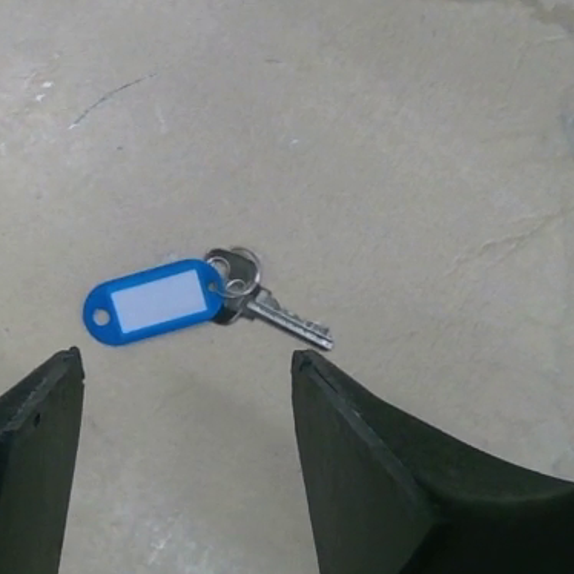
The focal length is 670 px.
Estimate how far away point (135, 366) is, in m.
0.23
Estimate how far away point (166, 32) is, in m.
0.23
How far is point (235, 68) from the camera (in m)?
0.23
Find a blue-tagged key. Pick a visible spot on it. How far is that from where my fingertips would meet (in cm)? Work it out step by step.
Where the fingertips would meet: pixel (187, 354), depth ≈ 14.8 cm
Blue-tagged key: pixel (163, 300), depth ≈ 22.7 cm
Ahead = object depth − fingertip depth = 22.7 − 14.8 = 7.9 cm
Right of the fingertips ≈ -0.9 cm
Down from the fingertips ≈ -0.4 cm
Distance = √(ahead² + right² + down²) = √(7.9² + (-0.9)² + (-0.4)²) = 8.0 cm
